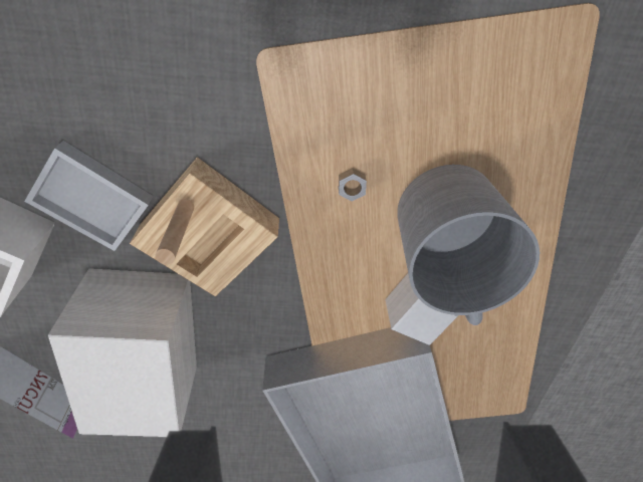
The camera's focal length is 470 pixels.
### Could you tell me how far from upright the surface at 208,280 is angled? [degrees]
90 deg

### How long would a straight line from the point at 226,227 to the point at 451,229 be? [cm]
17.2 cm

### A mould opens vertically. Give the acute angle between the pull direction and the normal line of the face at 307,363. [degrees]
90 deg

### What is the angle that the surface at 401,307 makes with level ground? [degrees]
90 deg

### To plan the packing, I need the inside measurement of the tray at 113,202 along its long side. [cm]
6.1 cm

